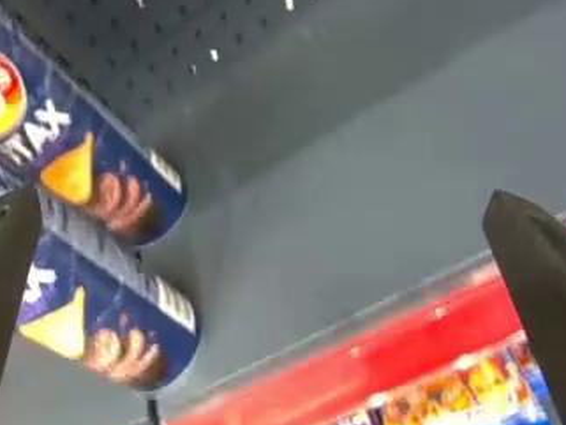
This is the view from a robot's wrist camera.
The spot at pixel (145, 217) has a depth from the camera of 413 millimetres.
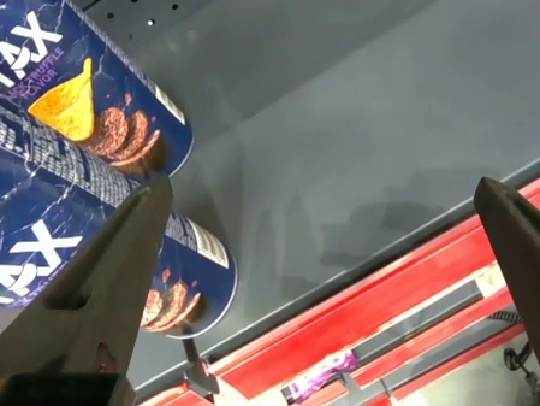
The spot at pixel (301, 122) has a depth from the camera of 282 millimetres.
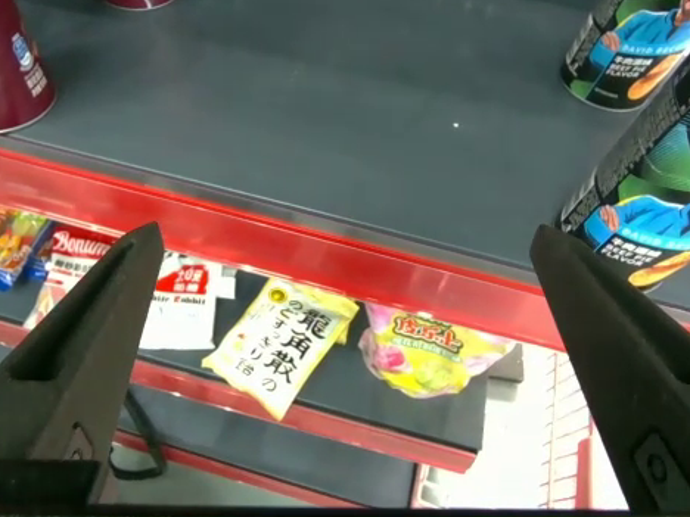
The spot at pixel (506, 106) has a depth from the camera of 357 millimetres.
